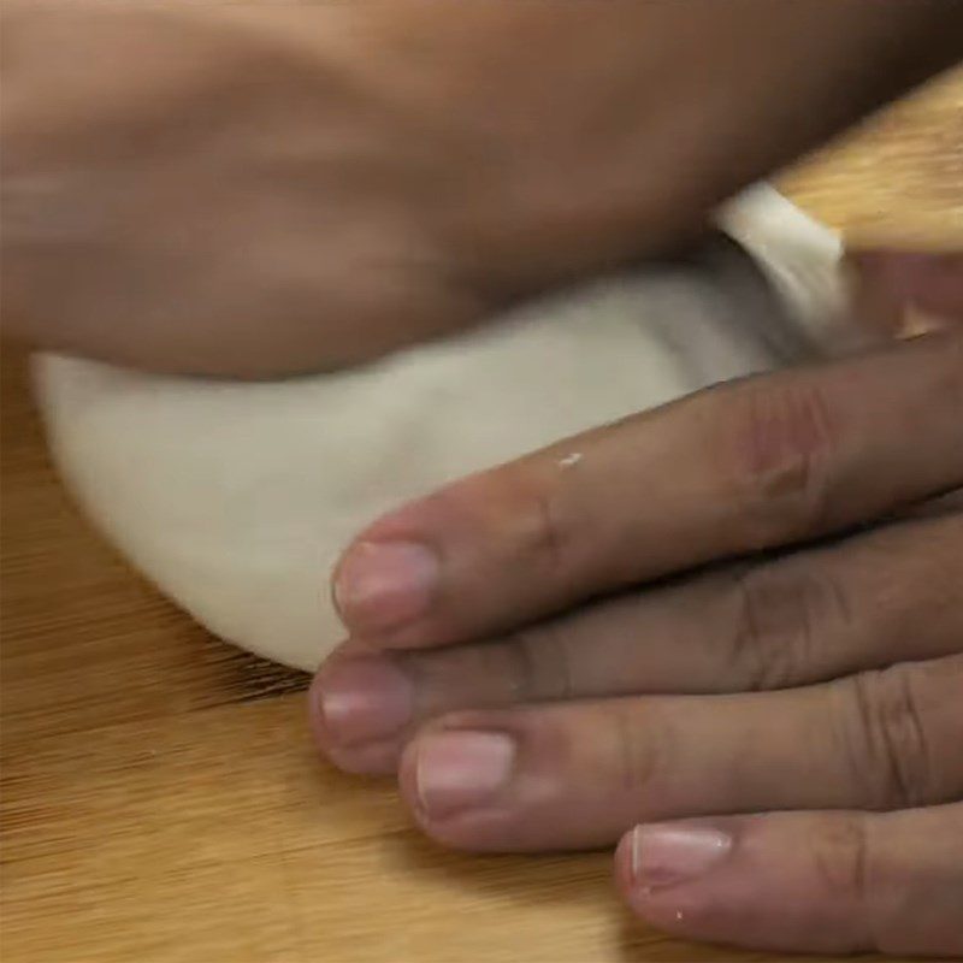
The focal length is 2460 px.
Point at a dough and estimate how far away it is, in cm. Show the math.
Pixel: (408, 423)
Opposite edges: (101, 525), (836, 272)
Size in pixels = √((836 − 101)² + (525 − 272)²) = 777 px
Real size ≈ 9.3 cm
Distance = focal length × real size ÷ size in pixels = 2460 × 9.3 ÷ 777 = 29.4 cm
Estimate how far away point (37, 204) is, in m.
0.281
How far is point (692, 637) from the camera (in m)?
0.298
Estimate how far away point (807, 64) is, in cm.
28.8
